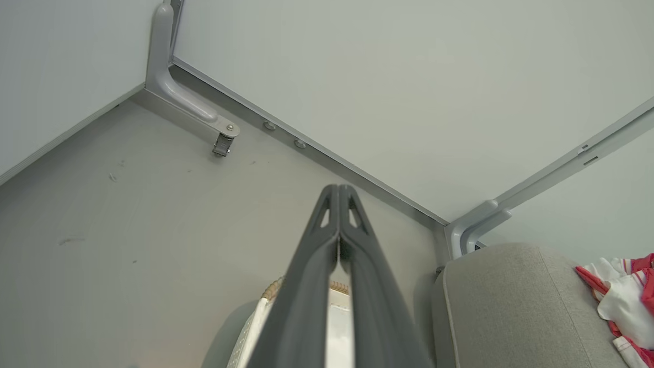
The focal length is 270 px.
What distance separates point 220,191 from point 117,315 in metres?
0.31

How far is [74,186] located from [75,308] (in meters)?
0.22

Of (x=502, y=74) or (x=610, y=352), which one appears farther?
(x=502, y=74)

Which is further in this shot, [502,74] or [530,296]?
[502,74]

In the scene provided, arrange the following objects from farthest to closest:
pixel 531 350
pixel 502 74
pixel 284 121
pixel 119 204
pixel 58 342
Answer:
pixel 284 121, pixel 502 74, pixel 119 204, pixel 531 350, pixel 58 342

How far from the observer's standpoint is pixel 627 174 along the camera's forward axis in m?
0.68

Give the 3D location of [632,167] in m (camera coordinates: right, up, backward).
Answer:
(0.818, 0.046, -0.662)

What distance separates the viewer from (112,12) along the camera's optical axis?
15.79 inches

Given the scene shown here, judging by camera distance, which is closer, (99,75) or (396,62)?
(99,75)

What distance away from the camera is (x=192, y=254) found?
510 mm

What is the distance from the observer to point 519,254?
54.8cm

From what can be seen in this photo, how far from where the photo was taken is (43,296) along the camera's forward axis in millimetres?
362

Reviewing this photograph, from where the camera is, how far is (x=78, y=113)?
443 millimetres

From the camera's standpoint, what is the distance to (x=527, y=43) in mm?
544

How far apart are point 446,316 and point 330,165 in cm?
54.5

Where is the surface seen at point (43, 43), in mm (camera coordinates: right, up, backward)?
(-347, 172, -318)

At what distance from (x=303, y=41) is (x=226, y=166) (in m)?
0.35

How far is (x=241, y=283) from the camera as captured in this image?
522 millimetres

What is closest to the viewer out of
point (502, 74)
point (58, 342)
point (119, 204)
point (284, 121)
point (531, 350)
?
point (58, 342)

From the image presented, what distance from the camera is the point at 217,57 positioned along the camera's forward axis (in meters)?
0.68

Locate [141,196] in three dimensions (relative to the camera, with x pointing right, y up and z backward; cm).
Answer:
(-36.7, -2.5, -52.9)

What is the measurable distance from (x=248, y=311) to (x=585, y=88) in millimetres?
866

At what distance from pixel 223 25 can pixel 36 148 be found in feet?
1.45
